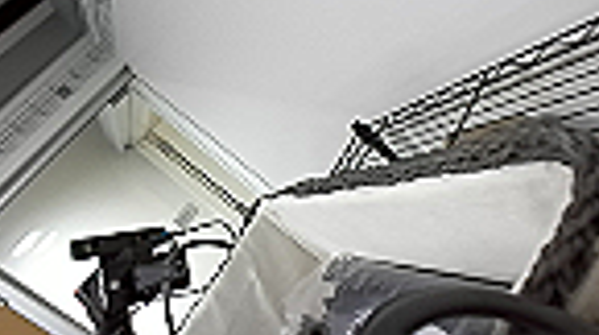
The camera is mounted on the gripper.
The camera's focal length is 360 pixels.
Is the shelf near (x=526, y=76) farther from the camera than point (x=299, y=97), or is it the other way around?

Point (x=299, y=97) sits farther back.

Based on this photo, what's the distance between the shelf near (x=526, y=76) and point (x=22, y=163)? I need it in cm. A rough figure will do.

About 147 centimeters.

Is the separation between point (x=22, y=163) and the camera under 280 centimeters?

yes

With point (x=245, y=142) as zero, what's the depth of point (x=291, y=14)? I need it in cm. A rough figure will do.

Just about -64 centimeters.

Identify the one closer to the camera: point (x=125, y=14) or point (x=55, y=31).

Pretty sure it's point (x=125, y=14).

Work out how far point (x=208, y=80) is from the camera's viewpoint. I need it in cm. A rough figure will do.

115 centimeters, roughly.

